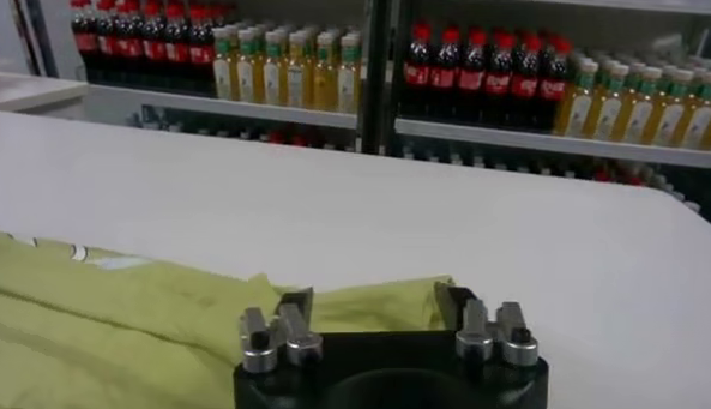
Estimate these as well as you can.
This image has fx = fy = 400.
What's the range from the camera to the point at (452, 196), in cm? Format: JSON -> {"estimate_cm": 52.3}
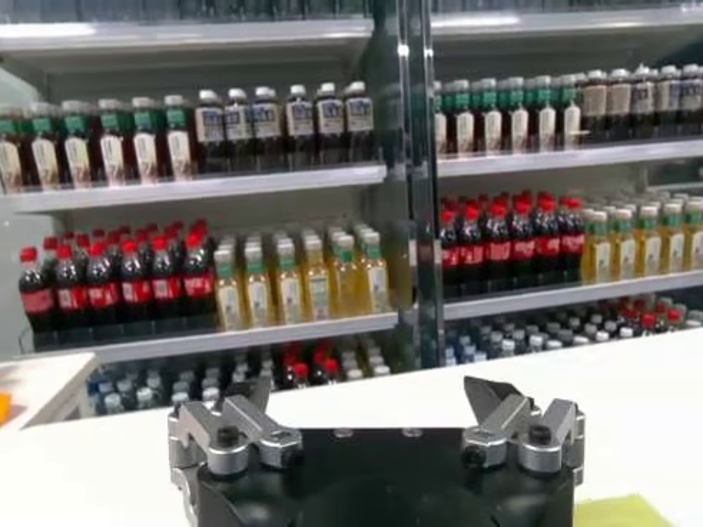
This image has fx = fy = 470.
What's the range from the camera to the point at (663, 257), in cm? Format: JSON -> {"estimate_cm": 130.8}
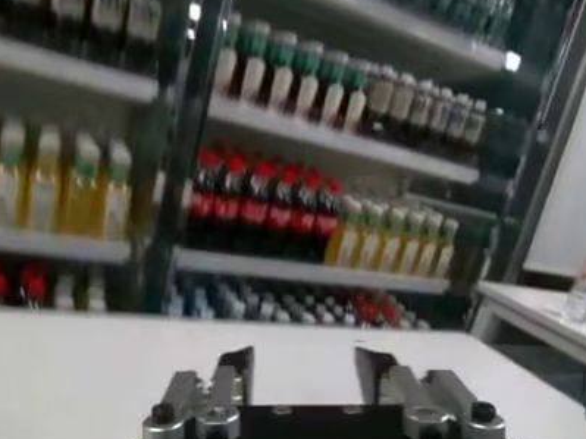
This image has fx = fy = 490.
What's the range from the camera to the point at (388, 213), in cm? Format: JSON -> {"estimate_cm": 139.0}
